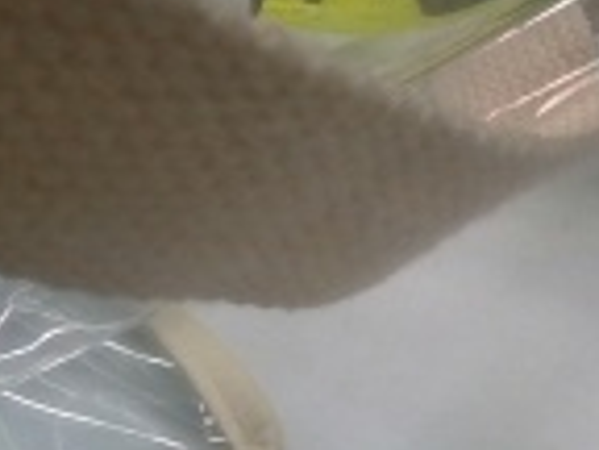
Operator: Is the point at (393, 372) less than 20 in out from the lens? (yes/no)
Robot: yes
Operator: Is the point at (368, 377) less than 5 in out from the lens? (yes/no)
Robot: no
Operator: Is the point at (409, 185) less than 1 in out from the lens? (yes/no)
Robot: no
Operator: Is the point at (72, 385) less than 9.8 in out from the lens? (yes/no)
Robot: yes
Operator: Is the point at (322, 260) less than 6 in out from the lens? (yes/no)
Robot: yes
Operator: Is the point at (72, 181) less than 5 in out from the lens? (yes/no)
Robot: yes
